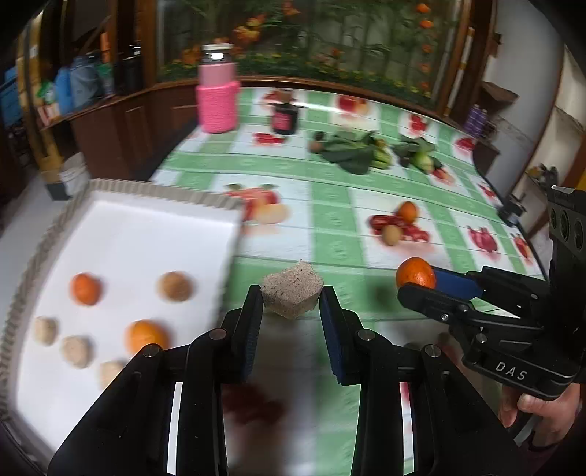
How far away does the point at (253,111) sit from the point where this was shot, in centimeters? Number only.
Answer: 49.8
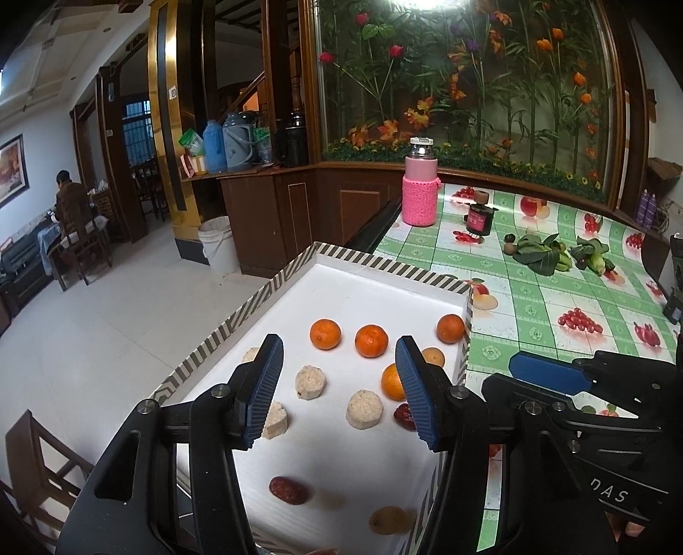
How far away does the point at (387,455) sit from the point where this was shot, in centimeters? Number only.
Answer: 17.1
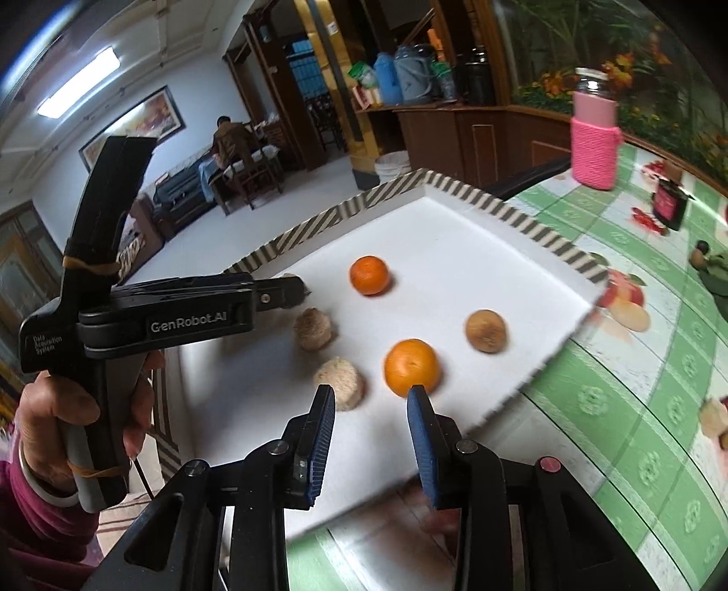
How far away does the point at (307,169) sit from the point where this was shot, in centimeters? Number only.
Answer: 326.1
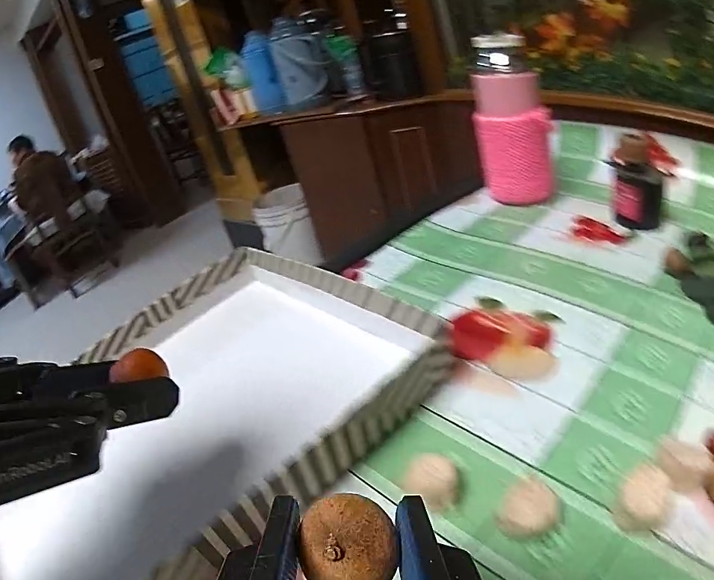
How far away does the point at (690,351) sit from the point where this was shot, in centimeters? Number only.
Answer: 25.4
